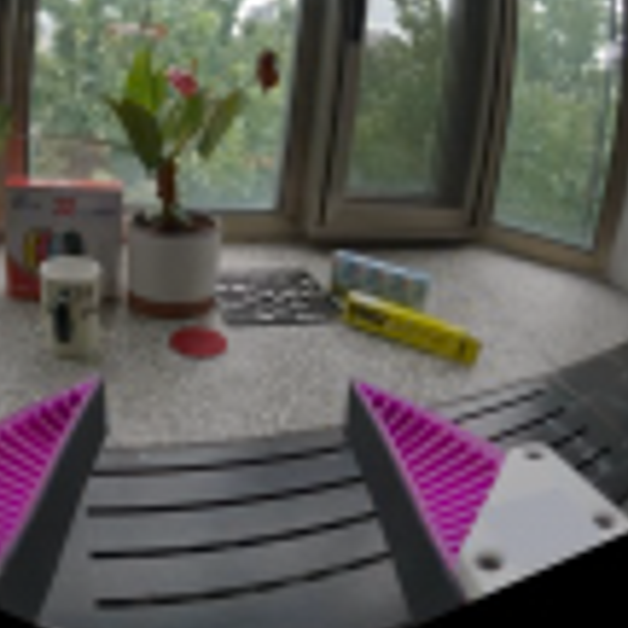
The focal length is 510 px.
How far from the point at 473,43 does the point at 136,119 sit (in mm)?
1059

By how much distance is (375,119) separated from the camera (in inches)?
50.16

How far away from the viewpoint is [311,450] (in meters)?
0.611

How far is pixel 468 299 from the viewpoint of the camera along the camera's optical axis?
1131 millimetres

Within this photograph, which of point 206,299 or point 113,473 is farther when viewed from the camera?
point 206,299

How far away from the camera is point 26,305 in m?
0.785

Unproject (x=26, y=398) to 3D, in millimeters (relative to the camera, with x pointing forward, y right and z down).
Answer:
(573, -356, 126)

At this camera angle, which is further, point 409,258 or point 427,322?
point 409,258

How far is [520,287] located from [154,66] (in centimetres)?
100.9

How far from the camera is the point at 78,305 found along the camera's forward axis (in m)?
0.646

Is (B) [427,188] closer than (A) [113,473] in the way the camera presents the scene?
No

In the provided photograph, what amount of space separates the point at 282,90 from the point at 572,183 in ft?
3.019

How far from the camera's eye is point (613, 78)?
116.7 centimetres

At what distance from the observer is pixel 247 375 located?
2.423 ft

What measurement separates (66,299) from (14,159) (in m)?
0.567

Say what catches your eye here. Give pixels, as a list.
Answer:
- speckled light-grey stone window ledge (276, 375)

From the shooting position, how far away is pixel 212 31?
3.399ft

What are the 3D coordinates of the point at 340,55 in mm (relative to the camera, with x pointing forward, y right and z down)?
(1076, 77, -592)
